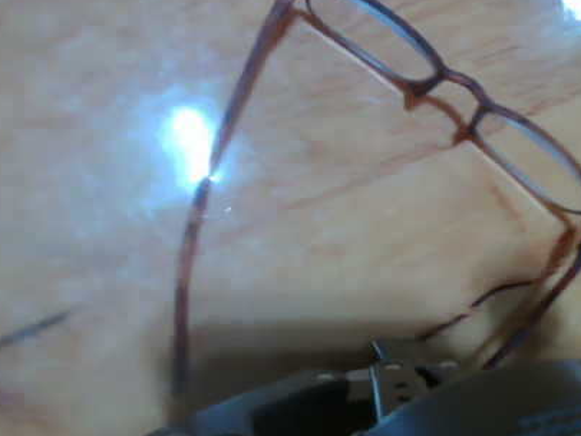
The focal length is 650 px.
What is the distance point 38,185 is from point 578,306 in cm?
19.1

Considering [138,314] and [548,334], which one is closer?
[138,314]

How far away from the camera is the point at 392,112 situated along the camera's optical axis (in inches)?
8.96

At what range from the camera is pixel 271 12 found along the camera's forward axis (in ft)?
0.73

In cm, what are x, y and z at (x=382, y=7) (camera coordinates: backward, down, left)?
(-22.9, -7.4, -3.2)

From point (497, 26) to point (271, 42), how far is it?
0.271 ft

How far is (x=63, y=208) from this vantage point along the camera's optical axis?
0.687 ft

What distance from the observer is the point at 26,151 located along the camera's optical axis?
208mm

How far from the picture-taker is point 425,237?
22.8cm

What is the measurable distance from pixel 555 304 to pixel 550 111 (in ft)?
0.23

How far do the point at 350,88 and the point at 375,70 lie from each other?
11 mm

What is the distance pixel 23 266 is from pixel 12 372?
3.3cm

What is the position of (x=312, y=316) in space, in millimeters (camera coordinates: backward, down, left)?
(-220, 33, -7)

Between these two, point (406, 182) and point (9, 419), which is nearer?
point (9, 419)

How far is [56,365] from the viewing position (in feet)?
0.68

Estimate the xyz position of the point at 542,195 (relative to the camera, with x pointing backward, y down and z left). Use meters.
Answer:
(-0.235, -0.008, -0.091)

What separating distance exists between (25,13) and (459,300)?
175 mm

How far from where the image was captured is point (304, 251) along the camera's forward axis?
0.724 feet

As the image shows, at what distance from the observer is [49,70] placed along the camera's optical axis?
21.0 cm

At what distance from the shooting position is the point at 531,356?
0.762 feet

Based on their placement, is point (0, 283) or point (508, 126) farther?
point (508, 126)
